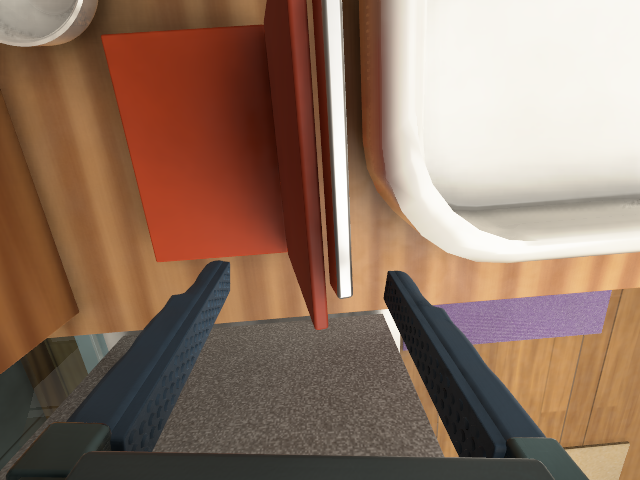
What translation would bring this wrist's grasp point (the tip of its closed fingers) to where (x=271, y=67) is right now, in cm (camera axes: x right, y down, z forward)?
(-2.7, -13.6, 4.5)

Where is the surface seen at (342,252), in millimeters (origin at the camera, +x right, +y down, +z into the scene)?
(10, 6, 144)

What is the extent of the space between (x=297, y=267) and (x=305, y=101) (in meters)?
0.11

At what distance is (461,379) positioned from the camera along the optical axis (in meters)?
0.09

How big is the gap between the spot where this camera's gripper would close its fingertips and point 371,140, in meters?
0.15

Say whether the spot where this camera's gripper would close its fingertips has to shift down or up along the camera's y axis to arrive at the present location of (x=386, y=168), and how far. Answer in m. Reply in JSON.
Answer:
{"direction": "up", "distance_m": 0.073}

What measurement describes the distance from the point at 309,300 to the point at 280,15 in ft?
0.46

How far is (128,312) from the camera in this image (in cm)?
35.7

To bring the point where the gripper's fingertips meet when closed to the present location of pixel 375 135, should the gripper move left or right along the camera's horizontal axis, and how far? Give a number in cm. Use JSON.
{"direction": "right", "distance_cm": 4.9}

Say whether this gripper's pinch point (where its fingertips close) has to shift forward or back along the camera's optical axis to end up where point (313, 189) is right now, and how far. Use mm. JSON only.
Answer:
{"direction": "back", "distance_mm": 19}

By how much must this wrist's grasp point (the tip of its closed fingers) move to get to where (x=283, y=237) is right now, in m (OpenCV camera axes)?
(-0.027, -0.024, 0.118)

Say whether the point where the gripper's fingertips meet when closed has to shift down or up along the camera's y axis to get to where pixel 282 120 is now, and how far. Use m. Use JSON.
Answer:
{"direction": "up", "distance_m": 0.093}

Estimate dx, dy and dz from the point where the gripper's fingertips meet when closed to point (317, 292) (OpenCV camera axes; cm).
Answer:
(0.4, 0.6, -0.3)

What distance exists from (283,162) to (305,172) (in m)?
0.08

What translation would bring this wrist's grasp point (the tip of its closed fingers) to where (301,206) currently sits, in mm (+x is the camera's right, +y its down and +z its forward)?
(-4, -38, -8)

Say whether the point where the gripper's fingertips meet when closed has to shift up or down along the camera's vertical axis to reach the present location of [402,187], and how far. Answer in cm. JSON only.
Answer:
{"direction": "up", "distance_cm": 5.9}

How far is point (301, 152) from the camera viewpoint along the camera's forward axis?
14.2 cm

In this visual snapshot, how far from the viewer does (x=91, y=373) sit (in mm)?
1071

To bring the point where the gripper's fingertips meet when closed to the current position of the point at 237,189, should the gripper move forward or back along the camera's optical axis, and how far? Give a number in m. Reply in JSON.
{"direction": "forward", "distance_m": 0.103}

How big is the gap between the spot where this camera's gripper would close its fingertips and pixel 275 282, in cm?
19.3
